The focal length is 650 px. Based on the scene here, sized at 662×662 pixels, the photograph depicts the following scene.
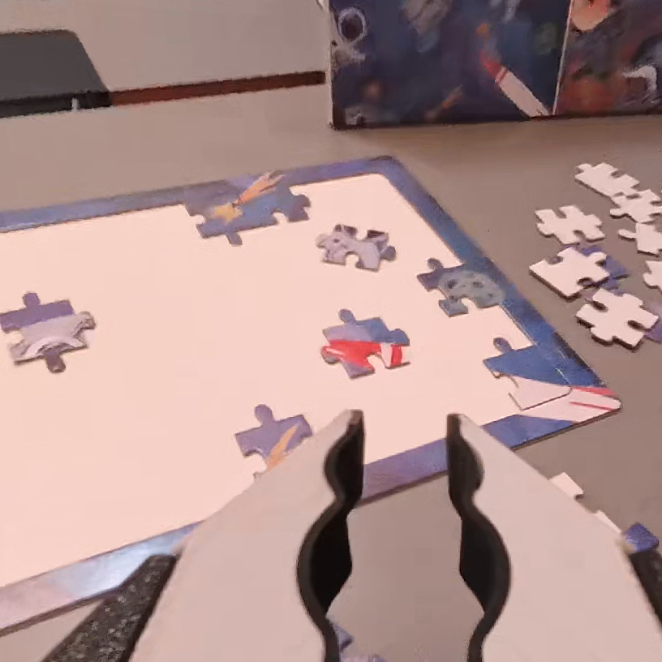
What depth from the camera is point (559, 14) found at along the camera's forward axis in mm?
434

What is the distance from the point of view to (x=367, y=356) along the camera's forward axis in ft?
0.919

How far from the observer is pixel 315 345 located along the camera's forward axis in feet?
0.939

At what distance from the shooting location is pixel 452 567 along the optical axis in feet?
0.664

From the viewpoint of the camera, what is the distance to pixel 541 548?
3.43 inches

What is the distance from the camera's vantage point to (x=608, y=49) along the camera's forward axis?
45.1cm

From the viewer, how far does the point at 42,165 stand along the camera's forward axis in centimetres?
38.5

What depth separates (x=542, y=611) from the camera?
0.246 ft

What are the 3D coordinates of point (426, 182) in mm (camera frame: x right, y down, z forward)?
(57, -77, 393)

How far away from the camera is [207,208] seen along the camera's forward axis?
0.361 m
